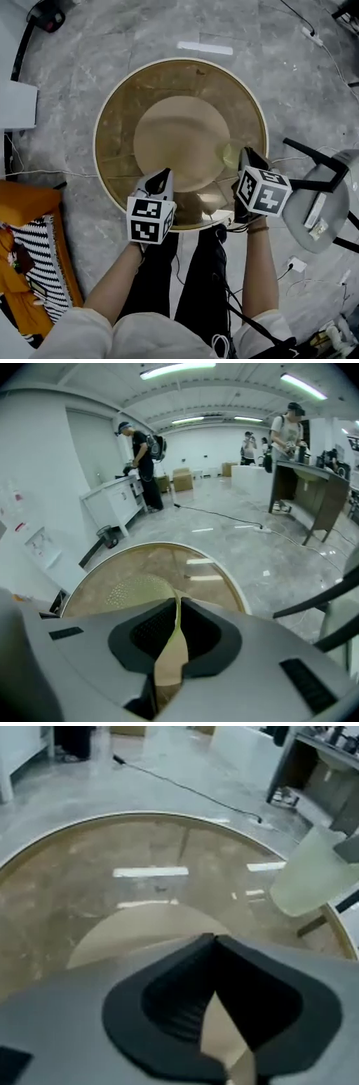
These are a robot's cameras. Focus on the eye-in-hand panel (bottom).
Prompt: i need the depth for the point at (156,782)
Measure in centimeters. Tell me briefly.
Response: About 148.2 cm.

Prompt: If I'm looking through this camera, how far away is the point at (258,843) in centimeters? Answer in a sentence.
Response: It's about 42.3 cm away.

Prompt: What is the direct line distance between the point at (156,782) and the cup seen at (312,878) in centimeters? Answer in a sentence.
Response: The distance is about 167.9 cm.

Prompt: Please tell me whether the point at (181,765) or the cup seen at (312,878) is farther from the camera. Answer in a sentence.
Response: The more distant is the point at (181,765).

Prompt: For this photo, is the point at (85,940) or the point at (326,920) closer to the camera? Answer in a sentence.
Response: It looks like the point at (326,920) is nearer.

Prompt: From where this photo was taken, how far away is the point at (174,761) in centimeters? Tell me briefly.
Response: Somewhere near 192.0 cm.

Prompt: How far from the camera would you say the point at (241,742) is in centimeters? Answer in a sentence.
Response: The depth is 204.2 cm.

